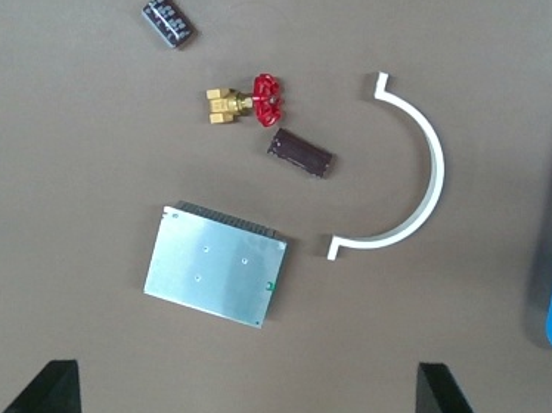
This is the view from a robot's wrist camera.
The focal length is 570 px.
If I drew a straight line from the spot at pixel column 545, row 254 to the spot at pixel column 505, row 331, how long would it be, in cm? Roughly 9.5 cm.
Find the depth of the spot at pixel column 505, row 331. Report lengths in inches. That's 24.6 in.
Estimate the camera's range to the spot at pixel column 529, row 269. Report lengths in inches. About 23.9 in from the camera.
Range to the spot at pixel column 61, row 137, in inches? Maybe 24.2 in.
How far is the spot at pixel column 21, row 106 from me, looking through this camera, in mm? The depth is 609 mm.
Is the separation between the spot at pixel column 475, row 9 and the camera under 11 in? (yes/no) No.
